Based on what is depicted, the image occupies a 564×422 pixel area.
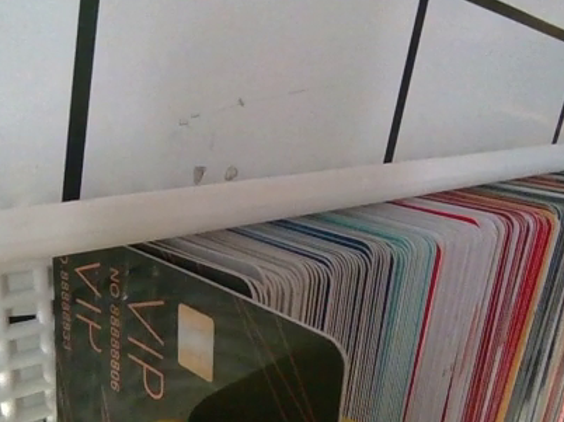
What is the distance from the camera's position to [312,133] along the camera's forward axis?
0.157 m

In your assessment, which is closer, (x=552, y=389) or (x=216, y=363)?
(x=216, y=363)

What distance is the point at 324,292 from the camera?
90 millimetres

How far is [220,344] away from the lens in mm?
75

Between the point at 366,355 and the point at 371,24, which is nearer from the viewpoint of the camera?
the point at 366,355

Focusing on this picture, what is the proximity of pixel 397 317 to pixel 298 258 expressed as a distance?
28 mm

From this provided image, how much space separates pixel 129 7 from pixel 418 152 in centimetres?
10.7

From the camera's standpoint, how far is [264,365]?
7.0cm

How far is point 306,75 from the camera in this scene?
0.492 feet

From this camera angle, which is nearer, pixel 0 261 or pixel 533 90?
pixel 0 261

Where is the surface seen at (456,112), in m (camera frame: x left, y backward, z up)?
(-0.058, -0.194, 0.033)

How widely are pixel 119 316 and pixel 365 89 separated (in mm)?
104

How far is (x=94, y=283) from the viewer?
0.097 metres

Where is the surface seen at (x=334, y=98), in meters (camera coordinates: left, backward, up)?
(-0.014, -0.158, 0.031)

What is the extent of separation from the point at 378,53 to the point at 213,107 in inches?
2.22

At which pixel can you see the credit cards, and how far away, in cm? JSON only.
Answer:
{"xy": [487, 307], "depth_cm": 12.6}

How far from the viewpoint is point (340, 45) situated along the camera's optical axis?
155mm

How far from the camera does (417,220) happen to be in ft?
0.384
